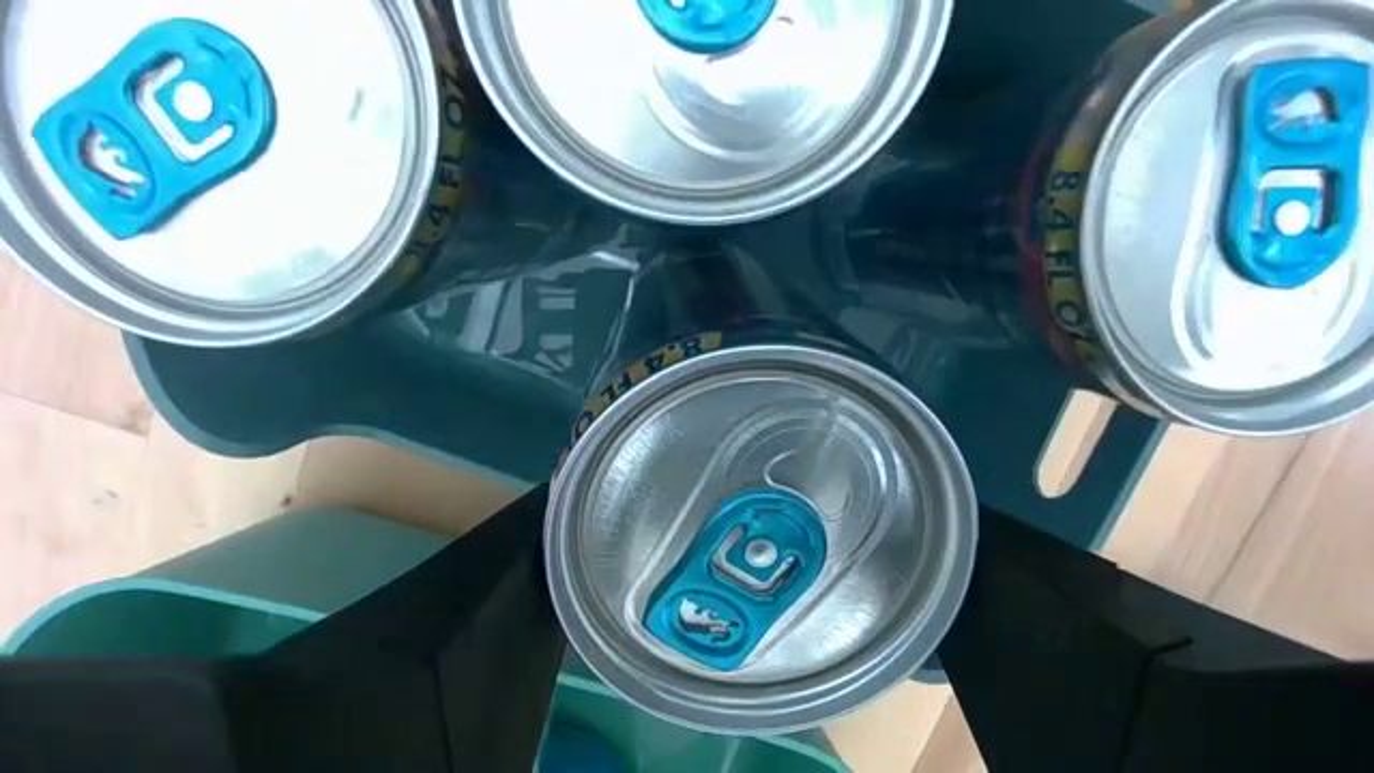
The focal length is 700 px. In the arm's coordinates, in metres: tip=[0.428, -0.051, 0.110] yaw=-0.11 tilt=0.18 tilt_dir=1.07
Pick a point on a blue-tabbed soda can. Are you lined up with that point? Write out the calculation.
Blue-tabbed soda can: at (756, 546)
Spot straight below the gripper: (757, 513)
Offset right in the picture ~ -0.004 m
Offset up in the picture ~ 0.007 m (measured parallel to the ground, though from here the point appears below the landing spot)
Picture right, in the arm's axes = (cos(yaw), sin(yaw)) = (cos(-0.11), sin(-0.11)) = (0.994, -0.110)
Picture up, in the arm's axes = (-sin(yaw), cos(yaw)) = (0.110, 0.994)
Move = offset right * picture right + offset up * picture up = -0.004 * (0.994, -0.110) + 0.007 * (0.110, 0.994) = (-0.003, 0.007) m
Goal = tip + move = (0.428, -0.051) + (-0.003, 0.007) = (0.425, -0.044) m
Length of the move = sqrt((-0.003)**2 + 0.007**2) = 0.008 m
Lined up (within 0.02 m)? 0.008 < 0.02, so yes
